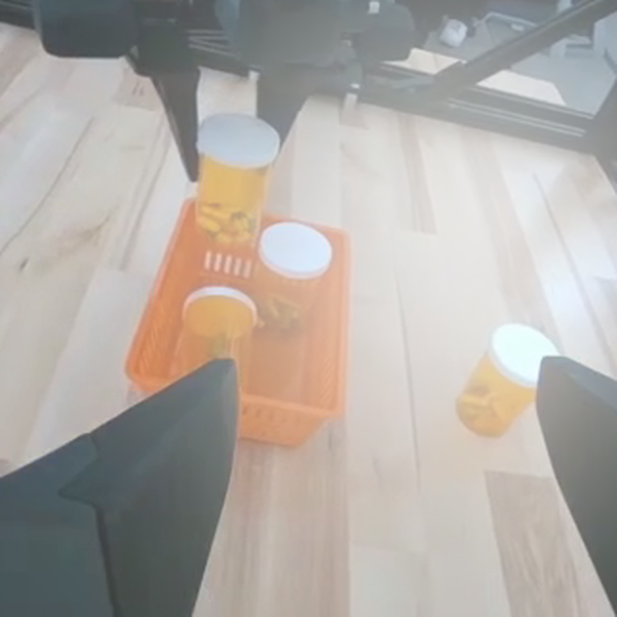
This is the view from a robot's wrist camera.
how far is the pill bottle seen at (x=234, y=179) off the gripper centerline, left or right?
Best guess: 2.6 inches left.
